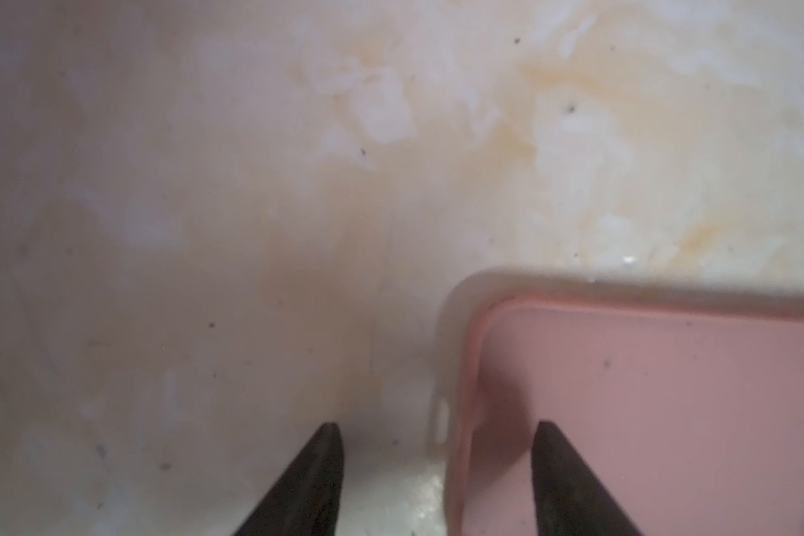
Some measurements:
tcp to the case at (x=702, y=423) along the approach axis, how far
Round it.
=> 1 centimetre forward.
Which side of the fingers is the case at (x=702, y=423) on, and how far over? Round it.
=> From here, 8 centimetres right.
